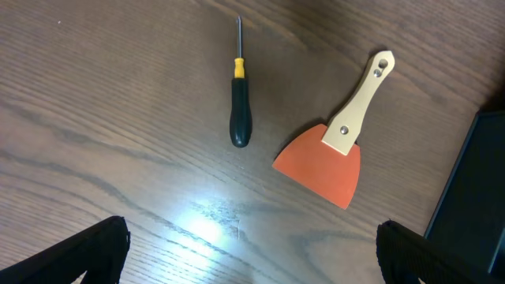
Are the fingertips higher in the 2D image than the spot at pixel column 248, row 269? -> Yes.
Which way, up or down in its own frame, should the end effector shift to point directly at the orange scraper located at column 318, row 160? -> Down.
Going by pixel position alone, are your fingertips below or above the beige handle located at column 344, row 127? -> Below.
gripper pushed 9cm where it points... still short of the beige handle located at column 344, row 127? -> Yes.
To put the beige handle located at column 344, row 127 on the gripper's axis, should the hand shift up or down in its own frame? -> Down.
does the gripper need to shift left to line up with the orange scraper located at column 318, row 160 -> No.
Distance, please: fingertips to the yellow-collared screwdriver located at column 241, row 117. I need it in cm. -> About 19.4cm.
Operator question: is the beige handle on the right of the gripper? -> Yes.
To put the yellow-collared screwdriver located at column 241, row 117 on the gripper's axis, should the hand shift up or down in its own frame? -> Down.
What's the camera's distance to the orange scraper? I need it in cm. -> About 28.6cm.
